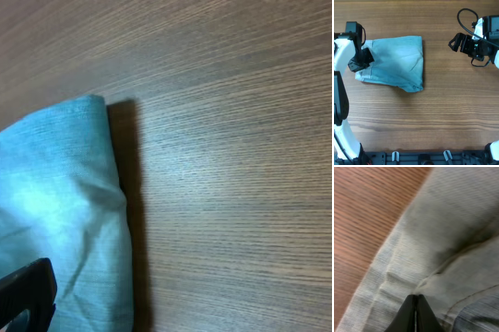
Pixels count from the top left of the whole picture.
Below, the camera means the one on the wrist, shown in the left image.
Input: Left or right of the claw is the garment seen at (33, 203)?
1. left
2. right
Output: 1.
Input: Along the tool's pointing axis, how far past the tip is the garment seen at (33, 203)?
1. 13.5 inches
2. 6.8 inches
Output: 2.
